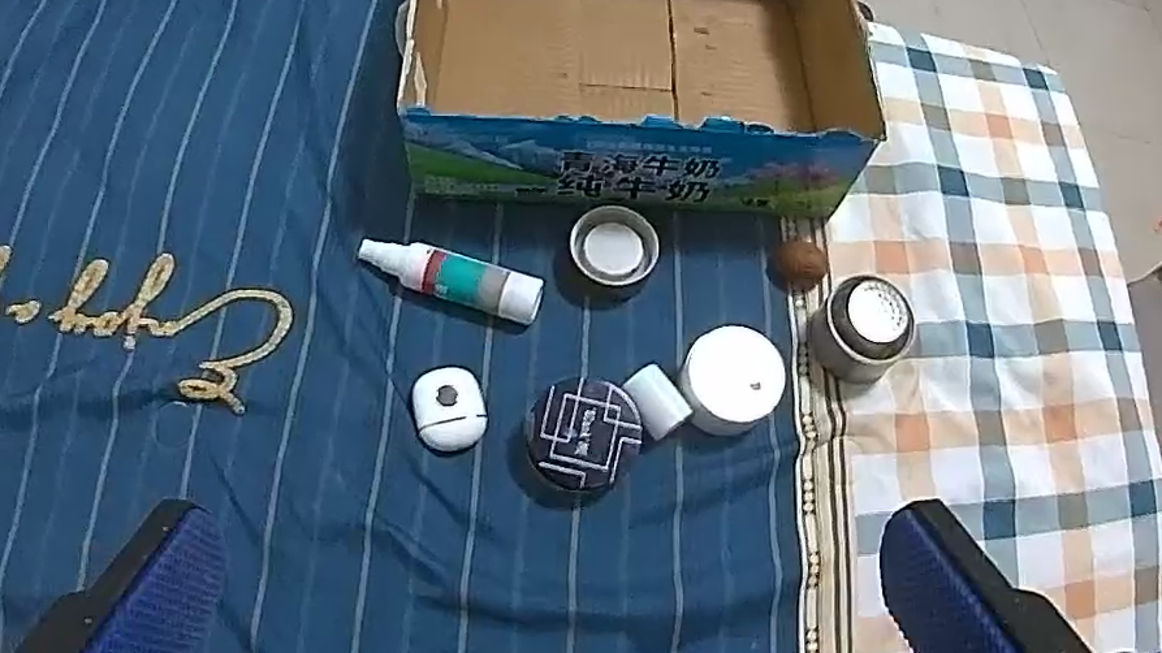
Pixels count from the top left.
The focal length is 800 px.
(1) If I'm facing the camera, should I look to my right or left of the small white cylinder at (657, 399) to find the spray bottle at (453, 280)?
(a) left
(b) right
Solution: (b) right
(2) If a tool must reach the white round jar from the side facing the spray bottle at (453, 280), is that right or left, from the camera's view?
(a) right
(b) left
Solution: (b) left
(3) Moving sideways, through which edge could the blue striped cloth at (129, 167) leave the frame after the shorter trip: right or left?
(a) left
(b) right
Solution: (a) left
